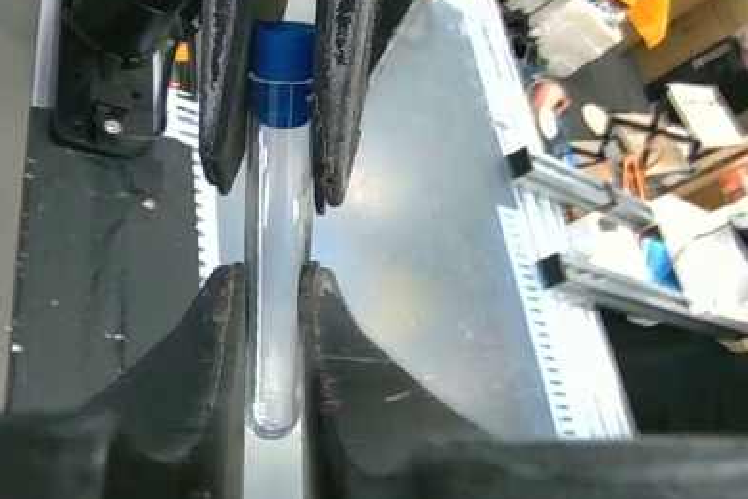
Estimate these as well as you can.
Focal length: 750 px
Give your best guess for how wide the blue-capped tube @ x=282, y=52 is. Best guess: 1.1 cm.
